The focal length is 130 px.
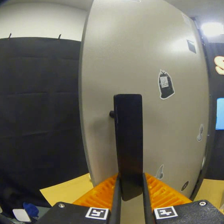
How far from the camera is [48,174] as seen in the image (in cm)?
95.9

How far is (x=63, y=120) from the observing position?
1.099 metres

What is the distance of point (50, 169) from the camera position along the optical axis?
0.979 metres

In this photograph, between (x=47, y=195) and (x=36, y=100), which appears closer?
(x=47, y=195)

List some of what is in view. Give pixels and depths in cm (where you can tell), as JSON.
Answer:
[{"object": "handle", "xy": [127, 141]}, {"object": "smooth pale door", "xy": [150, 70]}, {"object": "wooden table", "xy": [66, 191], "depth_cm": 61.3}]

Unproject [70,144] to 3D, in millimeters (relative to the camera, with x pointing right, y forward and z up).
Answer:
(-385, 1127, -333)

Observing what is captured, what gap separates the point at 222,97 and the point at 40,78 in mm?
1538

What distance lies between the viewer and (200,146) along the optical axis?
0.296m

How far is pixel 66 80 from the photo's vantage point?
1134 millimetres

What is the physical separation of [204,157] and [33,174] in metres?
1.231

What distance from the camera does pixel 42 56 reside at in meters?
0.987

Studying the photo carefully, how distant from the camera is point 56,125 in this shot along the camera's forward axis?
1.059 meters

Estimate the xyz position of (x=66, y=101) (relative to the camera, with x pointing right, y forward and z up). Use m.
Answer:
(-0.416, 1.129, 0.113)

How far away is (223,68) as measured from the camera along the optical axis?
0.767 meters

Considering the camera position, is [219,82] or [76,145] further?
[76,145]

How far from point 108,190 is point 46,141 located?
106.3 centimetres

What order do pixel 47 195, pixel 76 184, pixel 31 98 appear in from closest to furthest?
pixel 47 195, pixel 76 184, pixel 31 98

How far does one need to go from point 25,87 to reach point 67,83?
396 mm
